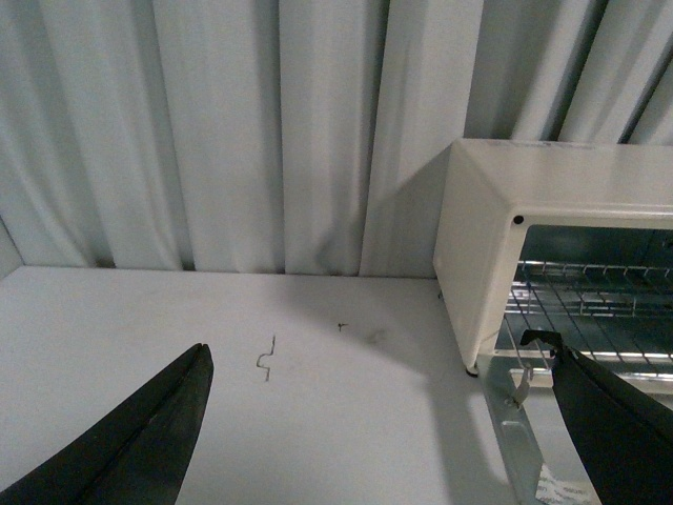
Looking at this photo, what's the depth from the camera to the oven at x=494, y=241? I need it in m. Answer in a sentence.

The depth is 0.344m.

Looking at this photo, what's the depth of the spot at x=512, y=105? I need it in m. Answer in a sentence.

The depth is 0.474m.

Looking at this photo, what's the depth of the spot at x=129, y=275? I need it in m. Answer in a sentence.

The depth is 0.584m.

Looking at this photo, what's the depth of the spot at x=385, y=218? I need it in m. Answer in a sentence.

The depth is 0.533m.

